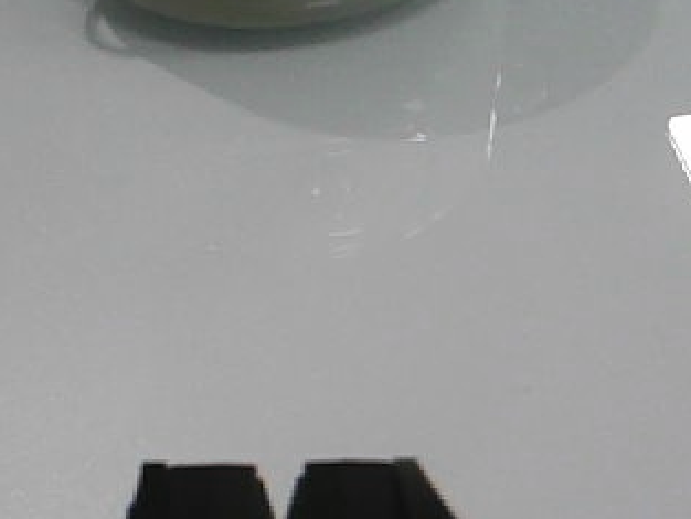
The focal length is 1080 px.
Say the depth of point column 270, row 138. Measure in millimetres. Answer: 487 mm
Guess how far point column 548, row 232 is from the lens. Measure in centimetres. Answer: 42.9 cm
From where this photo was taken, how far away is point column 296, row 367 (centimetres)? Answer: 38.2 cm
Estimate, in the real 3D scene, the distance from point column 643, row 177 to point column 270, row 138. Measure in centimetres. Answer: 16.0 cm
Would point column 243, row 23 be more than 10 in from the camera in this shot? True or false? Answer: True
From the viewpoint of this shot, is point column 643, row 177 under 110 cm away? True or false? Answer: True
